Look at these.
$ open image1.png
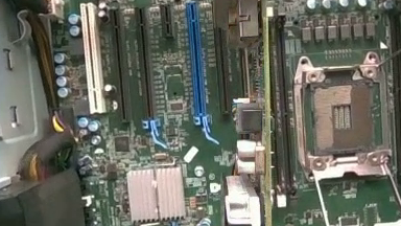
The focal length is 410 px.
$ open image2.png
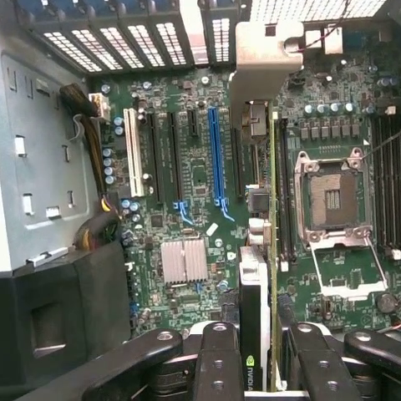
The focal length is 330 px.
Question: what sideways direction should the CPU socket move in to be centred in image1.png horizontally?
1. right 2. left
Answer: 2

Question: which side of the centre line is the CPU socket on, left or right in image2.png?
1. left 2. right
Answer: 2

